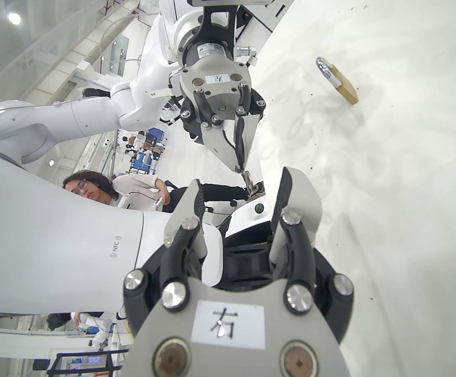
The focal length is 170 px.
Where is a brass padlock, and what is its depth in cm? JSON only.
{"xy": [342, 83], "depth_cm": 18.0}
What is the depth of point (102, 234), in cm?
31.7
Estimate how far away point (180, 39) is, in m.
0.194
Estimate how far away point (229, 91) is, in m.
0.167
